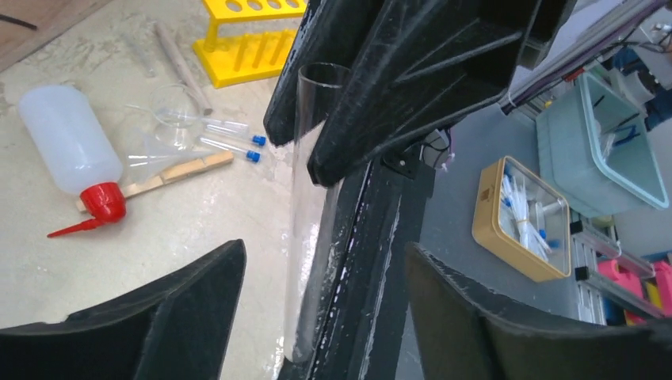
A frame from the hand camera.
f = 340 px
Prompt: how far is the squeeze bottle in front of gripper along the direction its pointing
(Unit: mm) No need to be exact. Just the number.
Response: 158

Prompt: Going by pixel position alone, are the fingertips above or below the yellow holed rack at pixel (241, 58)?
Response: below

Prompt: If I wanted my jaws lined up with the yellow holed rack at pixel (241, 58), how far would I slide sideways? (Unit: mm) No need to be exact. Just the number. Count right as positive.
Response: -135

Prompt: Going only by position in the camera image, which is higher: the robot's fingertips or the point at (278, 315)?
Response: the robot's fingertips

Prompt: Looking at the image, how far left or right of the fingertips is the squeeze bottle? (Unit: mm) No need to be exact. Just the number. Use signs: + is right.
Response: -242

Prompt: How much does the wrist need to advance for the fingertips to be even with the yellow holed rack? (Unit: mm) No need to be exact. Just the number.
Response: 386

